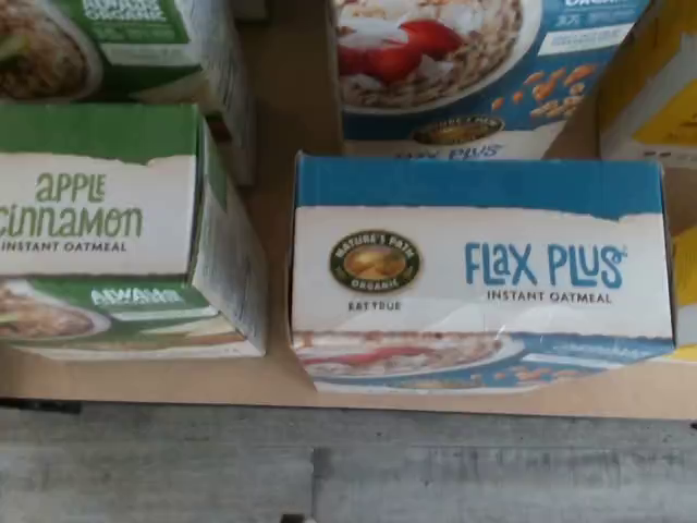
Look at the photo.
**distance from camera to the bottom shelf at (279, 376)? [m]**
0.407 m or so.

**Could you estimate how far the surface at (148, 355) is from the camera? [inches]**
Depth: 14.5 in.

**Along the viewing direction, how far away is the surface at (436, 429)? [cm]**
I'd estimate 47.9 cm.

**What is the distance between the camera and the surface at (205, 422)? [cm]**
I'd estimate 48.1 cm.

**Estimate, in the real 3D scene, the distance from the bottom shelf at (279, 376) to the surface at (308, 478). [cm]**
I'd say 10.6 cm.

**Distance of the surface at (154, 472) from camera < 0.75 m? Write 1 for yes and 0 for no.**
1

